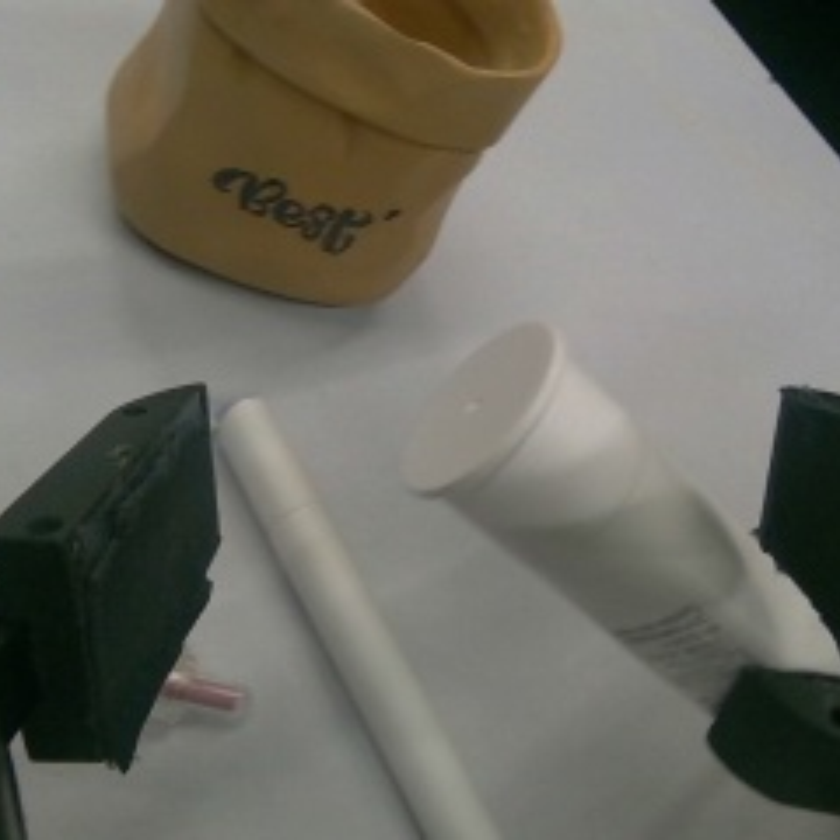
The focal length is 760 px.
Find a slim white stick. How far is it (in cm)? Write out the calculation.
Pixel: (348, 614)
Opposite edges: (325, 643), (377, 615)
Apparent span = sqrt((377 - 325)^2 + (643 - 615)^2) = 59 px
True span: about 1.2 cm
Depth = focal length * true span / apparent span = 760 * 1.2 / 59 = 15.5 cm
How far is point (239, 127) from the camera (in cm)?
15.0
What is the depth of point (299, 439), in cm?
17.5
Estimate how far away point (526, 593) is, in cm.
18.3
